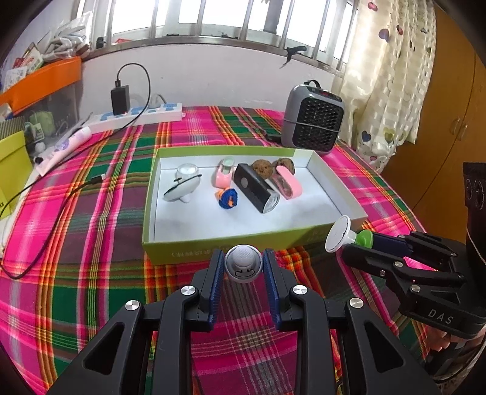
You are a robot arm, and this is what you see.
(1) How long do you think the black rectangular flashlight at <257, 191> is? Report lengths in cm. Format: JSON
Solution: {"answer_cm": 6.8}
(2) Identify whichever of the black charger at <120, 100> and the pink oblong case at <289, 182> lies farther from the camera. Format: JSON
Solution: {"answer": "black charger"}
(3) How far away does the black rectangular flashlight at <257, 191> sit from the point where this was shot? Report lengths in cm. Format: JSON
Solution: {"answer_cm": 20.9}
